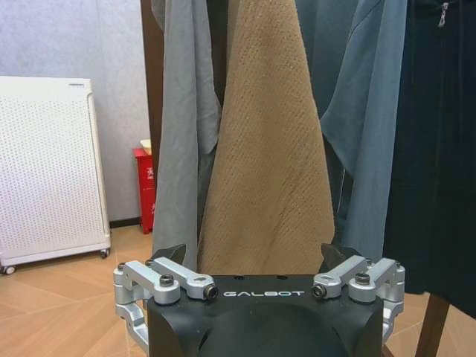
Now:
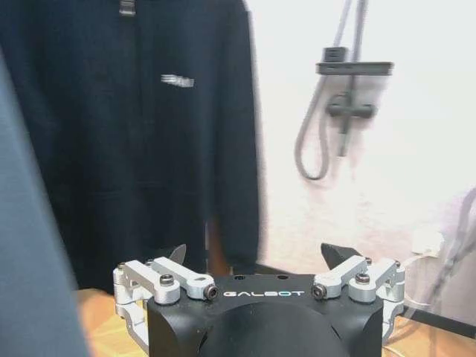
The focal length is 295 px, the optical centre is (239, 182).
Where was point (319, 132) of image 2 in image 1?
out of view
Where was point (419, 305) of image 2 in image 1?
out of view
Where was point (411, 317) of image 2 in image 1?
out of view
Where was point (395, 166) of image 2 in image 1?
out of view
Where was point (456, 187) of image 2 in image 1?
out of view
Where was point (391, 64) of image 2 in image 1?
out of view
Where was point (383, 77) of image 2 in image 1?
out of view
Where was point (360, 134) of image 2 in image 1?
out of view
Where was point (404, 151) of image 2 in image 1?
out of view
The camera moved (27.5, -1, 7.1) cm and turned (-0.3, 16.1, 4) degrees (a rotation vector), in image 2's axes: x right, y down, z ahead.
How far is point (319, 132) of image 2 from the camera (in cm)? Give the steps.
In image 1: out of view, so can't triangulate
Depth ≈ 134.3 cm
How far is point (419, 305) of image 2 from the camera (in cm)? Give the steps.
In image 1: out of view, so can't triangulate
Depth ≈ 134.0 cm
